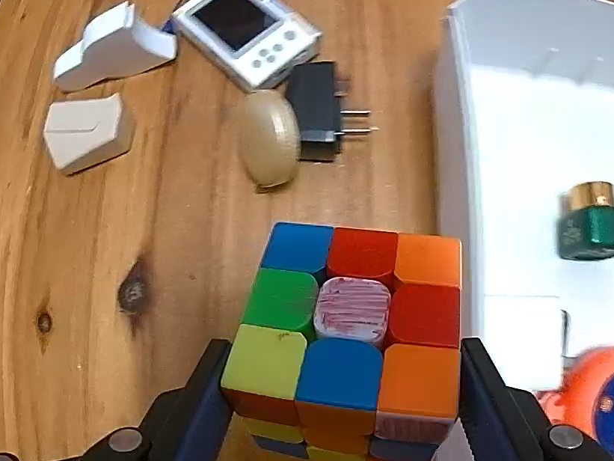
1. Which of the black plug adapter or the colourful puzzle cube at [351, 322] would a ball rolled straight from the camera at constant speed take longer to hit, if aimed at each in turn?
The black plug adapter
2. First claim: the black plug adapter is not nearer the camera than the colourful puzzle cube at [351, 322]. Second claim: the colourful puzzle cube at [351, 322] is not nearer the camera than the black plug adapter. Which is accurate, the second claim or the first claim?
The first claim
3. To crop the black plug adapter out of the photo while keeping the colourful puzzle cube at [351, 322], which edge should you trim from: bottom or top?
Top
